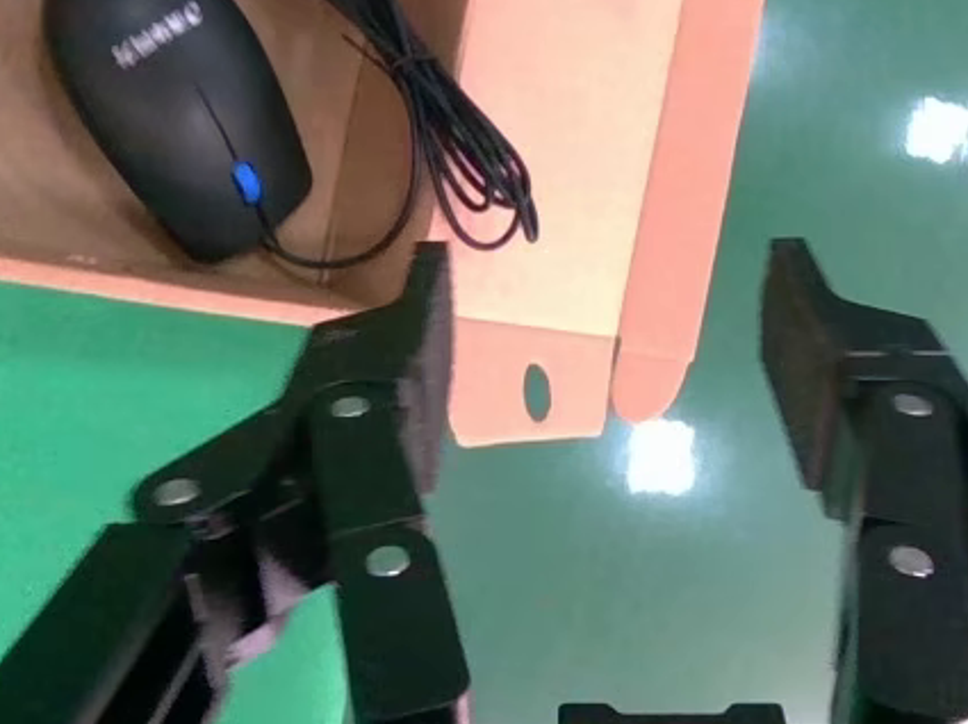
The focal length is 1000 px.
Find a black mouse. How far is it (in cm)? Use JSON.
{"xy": [162, 64], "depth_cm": 30.3}
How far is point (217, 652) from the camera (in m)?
0.102
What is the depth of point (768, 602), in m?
0.576
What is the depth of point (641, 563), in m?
0.502
